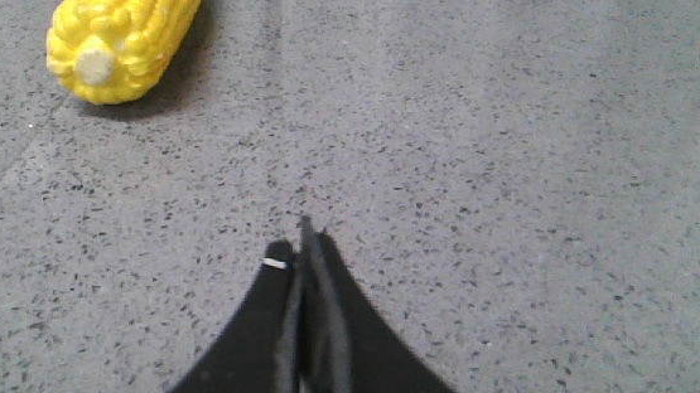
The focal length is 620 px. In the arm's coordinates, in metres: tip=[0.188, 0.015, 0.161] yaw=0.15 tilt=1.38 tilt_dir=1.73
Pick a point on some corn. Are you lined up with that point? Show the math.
Corn: pixel (130, 11)
Going straight down, the gripper lands: below the picture
Error right in the picture ≈ -0.066 m
Error up in the picture ≈ 0.145 m
Picture right, in the arm's axes = (cos(yaw), sin(yaw)) = (cos(0.15), sin(0.15)) = (0.989, 0.149)
Picture up, in the arm's axes = (-sin(yaw), cos(yaw)) = (-0.149, 0.989)
Move = error right * picture right + error up * picture up = -0.066 * (0.989, 0.149) + 0.145 * (-0.149, 0.989) = (-0.087, 0.134) m
New position = tip + move = (0.188, 0.015) + (-0.087, 0.134) = (0.101, 0.149) m
Length of the move = sqrt((-0.087)^2 + 0.134^2) = 0.160 m
Lined up (within 0.02 m)? 0.160 >= 0.02, so no
